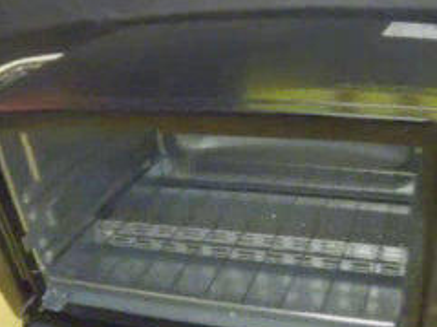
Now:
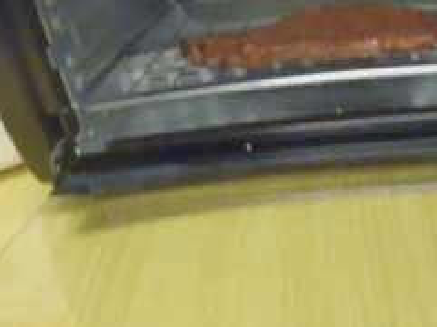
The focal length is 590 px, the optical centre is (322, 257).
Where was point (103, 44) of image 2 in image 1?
[79, 211]
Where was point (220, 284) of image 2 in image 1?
out of view
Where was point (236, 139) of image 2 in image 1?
out of view
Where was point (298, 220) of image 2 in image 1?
out of view
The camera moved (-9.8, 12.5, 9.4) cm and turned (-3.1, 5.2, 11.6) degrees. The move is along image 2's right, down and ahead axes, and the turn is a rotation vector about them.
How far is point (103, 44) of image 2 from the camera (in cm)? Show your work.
Match in image 1: (79, 211)
Lens distortion: too large to triangulate
Depth ≈ 29.3 cm
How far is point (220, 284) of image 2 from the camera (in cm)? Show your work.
Match in image 1: out of view, so can't triangulate
Depth ≈ 23.2 cm
